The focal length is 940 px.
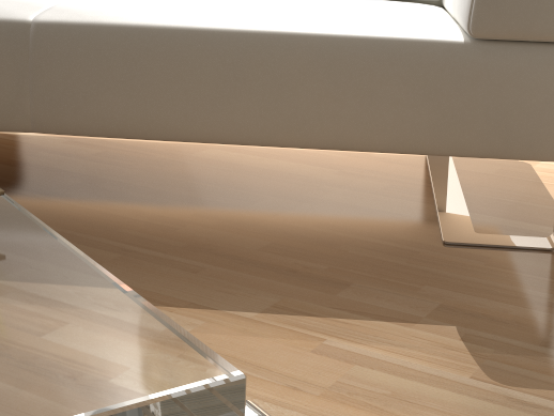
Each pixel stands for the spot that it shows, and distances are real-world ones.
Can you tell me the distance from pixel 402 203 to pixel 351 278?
0.45 m

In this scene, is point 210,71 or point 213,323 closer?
point 213,323

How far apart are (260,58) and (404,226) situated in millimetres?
478

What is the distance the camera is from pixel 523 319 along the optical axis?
1341mm

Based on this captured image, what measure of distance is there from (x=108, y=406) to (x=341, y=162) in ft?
5.59

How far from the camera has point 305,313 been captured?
4.39 feet

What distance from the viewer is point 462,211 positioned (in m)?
1.83

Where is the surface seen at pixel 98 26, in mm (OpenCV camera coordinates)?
(-284, -290, 1476)

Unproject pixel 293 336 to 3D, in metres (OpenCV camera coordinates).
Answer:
(0.02, 0.17, 1.26)

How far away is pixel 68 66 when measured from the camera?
1490 mm

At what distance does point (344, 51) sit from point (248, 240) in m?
0.39

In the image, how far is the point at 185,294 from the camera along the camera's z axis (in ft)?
4.58

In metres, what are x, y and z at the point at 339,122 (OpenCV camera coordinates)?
(0.10, -0.13, 1.46)

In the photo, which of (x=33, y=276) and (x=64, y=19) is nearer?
(x=33, y=276)

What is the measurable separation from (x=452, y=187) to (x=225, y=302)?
80 cm

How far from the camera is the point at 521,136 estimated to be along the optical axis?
144cm

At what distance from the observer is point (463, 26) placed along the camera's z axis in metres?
1.45

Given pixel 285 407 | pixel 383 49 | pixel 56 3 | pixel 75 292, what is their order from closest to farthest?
pixel 75 292, pixel 285 407, pixel 383 49, pixel 56 3

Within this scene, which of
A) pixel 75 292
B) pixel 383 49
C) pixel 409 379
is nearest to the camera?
pixel 75 292

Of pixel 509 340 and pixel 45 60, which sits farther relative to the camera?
pixel 45 60

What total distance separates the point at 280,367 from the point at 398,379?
0.47ft

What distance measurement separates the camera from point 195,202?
186 cm

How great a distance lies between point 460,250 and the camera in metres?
1.62
